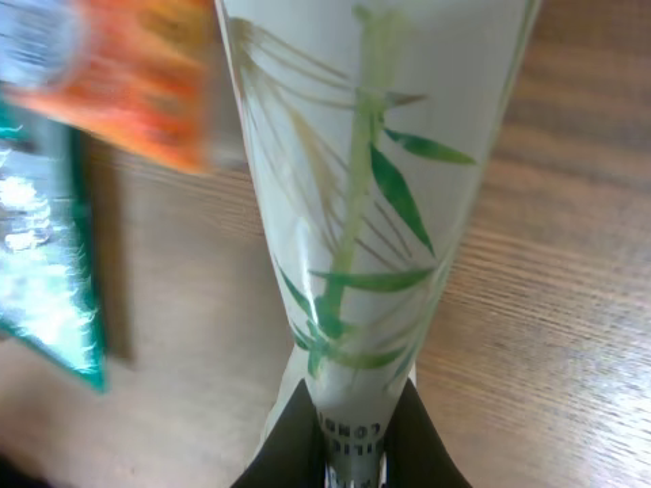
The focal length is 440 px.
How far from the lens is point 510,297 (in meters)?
0.13

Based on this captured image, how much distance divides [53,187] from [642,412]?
21.3 cm

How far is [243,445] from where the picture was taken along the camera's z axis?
220 mm

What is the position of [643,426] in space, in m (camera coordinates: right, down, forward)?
(0.095, 0.055, 0.126)

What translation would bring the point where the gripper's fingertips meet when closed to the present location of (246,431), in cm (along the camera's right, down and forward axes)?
(-4.2, 5.6, 11.9)

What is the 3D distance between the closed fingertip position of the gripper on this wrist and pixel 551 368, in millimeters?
74

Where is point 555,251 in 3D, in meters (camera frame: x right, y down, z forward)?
(0.063, 0.002, 0.117)

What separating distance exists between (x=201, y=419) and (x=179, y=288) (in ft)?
0.26

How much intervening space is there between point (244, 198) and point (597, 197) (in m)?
0.11

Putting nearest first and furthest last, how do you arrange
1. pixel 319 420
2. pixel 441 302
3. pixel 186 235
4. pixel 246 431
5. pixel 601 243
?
pixel 319 420 < pixel 601 243 < pixel 441 302 < pixel 186 235 < pixel 246 431

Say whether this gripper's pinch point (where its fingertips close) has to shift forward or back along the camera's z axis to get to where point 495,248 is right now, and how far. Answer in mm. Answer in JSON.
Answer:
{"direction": "forward", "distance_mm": 29}

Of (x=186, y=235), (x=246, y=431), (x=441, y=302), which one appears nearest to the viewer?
(x=441, y=302)

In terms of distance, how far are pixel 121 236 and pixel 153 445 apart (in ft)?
0.45

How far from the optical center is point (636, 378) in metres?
0.12

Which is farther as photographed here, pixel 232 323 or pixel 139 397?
pixel 139 397

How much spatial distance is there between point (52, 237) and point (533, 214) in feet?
0.58

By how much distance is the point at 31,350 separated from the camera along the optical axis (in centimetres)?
27.3

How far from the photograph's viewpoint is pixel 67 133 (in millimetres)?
163

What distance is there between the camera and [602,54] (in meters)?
0.10

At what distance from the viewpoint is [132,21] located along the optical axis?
0.11 metres

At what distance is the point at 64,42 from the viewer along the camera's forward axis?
126 millimetres

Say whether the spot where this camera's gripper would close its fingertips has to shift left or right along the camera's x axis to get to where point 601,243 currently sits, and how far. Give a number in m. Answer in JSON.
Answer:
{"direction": "right", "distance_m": 0.067}

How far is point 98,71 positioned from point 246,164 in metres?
0.05

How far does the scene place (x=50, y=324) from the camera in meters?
0.21

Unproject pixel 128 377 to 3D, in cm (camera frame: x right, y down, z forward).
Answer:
(-10.5, 7.1, 24.0)

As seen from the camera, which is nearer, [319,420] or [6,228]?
[319,420]

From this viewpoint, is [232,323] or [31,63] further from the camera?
[232,323]
